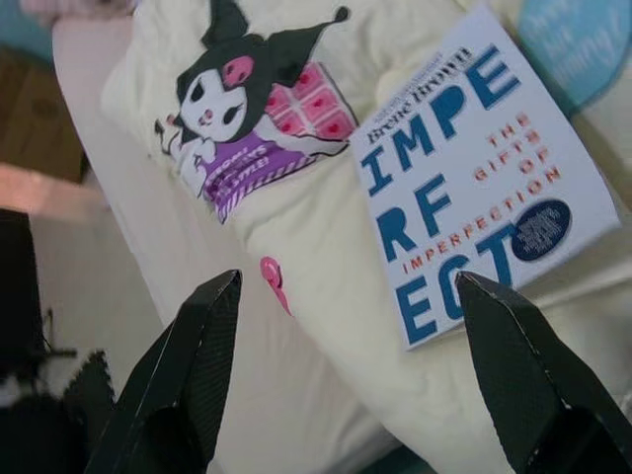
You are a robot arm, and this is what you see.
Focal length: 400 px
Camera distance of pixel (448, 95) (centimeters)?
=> 26.1 centimeters
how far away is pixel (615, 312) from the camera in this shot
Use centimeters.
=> 17.7 centimeters
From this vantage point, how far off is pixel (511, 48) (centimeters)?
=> 23.2 centimeters
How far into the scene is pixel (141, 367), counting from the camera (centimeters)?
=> 7.2 centimeters
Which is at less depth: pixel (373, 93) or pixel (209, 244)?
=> Pixel (373, 93)
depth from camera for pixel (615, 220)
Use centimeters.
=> 15.9 centimeters
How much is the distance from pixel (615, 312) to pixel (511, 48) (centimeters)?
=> 15.4 centimeters
